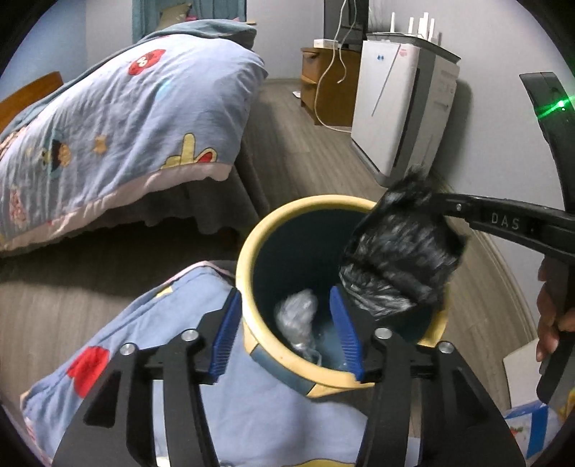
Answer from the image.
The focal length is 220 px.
- how far between the spot at (101, 272) and the bin seen at (252, 258)
- 61.1cm
- From the camera's point of view, which is nearer: the spot at (248, 387) or the bin seen at (252, 258)?
- the spot at (248, 387)
- What's the additional depth of the spot at (413, 163) compared with the spot at (101, 272)?
- 22.2cm
- Let me check the distance from the spot at (420, 151) to the spot at (311, 96).
- 79.7cm
- Camera-to-spot at (335, 305) range?
- 10.8cm
